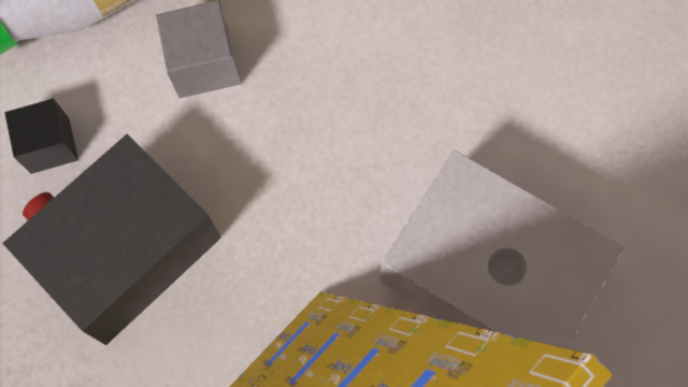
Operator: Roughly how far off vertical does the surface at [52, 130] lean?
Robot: 90°
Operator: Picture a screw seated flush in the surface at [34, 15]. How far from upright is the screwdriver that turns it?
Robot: 57°
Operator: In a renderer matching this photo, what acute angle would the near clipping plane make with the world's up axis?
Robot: 72°
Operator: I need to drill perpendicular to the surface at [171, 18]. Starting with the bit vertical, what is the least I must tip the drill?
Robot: 0°
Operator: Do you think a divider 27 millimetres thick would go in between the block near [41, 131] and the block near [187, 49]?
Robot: yes
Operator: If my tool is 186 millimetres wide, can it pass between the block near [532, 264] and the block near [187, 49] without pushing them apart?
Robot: no
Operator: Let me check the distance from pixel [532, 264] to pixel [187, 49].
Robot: 195 millimetres
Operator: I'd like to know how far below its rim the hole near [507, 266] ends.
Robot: 10 millimetres
